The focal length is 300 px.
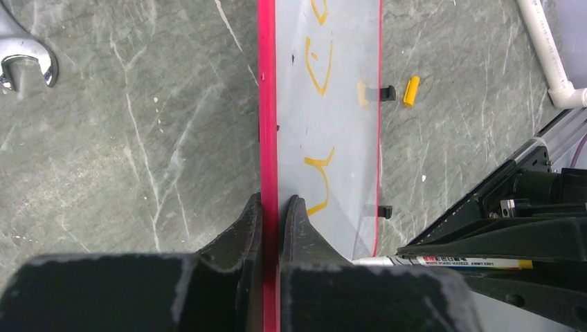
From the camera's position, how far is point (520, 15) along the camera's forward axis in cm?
50.5

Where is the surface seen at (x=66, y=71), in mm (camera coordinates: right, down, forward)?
(-194, -83, 254)

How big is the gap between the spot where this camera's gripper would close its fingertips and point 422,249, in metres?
0.141

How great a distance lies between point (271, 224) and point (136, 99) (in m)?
0.238

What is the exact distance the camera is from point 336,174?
0.213 metres

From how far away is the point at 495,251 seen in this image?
19.2cm

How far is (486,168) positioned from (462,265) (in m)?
0.360

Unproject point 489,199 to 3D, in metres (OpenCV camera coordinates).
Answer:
(0.329, 0.053, 0.496)

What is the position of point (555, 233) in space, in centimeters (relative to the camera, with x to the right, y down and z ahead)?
(14.5, 3.6, 16.3)

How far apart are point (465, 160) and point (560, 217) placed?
1.060 ft

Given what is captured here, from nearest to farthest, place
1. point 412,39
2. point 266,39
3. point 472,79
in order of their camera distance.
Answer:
point 266,39 → point 412,39 → point 472,79

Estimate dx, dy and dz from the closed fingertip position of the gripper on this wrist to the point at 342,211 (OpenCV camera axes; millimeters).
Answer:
(44, 16, 78)

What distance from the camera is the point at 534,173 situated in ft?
1.631

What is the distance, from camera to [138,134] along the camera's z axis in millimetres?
280

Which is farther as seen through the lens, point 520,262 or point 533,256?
point 520,262

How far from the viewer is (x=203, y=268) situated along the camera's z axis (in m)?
0.039

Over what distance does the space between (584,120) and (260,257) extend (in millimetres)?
828

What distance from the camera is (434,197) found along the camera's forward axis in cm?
45.3

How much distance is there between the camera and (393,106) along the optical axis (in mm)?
405

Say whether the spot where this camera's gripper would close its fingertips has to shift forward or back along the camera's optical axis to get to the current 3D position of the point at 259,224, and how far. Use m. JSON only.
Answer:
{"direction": "back", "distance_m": 0.046}

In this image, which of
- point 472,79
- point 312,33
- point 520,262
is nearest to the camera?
point 312,33

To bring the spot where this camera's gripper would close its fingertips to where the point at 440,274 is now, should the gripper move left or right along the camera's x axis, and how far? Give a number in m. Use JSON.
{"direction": "right", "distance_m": 0.023}

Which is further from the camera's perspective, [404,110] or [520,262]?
[404,110]

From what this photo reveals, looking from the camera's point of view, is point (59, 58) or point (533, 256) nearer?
point (533, 256)

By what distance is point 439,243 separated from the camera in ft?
0.791

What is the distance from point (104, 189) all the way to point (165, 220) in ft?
0.202

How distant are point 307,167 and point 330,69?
73 millimetres
